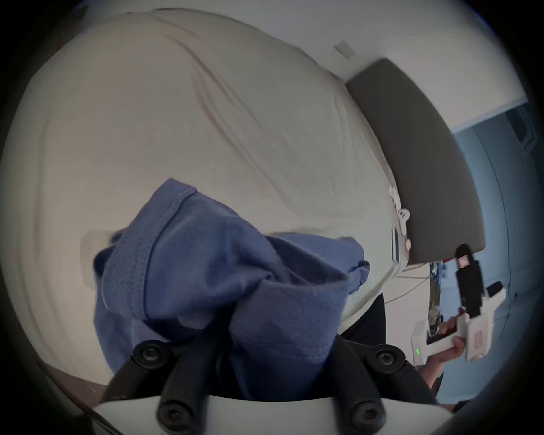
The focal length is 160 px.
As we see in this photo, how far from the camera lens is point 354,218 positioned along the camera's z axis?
381 millimetres

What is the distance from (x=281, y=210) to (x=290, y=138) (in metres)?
0.177

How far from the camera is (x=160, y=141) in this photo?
0.568ft

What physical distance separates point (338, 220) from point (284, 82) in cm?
45.5

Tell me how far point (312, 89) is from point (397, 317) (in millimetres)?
1227

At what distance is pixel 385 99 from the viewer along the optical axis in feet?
2.329

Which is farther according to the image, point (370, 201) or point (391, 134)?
point (391, 134)

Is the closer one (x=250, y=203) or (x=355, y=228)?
(x=250, y=203)

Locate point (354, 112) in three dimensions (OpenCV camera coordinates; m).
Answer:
(0.486, -0.626, 0.740)

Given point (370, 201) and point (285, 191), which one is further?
point (370, 201)

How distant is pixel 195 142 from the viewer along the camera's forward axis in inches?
7.95

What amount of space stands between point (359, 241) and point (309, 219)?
0.187 metres

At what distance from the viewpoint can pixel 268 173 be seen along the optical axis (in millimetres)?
260

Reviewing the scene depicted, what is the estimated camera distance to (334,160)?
400mm

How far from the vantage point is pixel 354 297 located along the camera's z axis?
12.27 inches

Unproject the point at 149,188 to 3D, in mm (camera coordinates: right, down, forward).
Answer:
(-149, -37, 157)

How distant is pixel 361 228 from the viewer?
0.393m

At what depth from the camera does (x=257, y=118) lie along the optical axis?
0.924 ft

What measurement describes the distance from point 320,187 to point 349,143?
0.334m

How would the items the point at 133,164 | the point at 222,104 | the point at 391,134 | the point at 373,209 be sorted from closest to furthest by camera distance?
the point at 133,164, the point at 222,104, the point at 373,209, the point at 391,134

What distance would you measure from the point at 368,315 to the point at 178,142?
0.555m

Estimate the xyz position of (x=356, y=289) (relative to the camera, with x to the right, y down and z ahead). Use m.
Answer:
(0.190, 0.159, 0.308)

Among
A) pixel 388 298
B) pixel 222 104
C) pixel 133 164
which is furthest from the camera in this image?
pixel 388 298
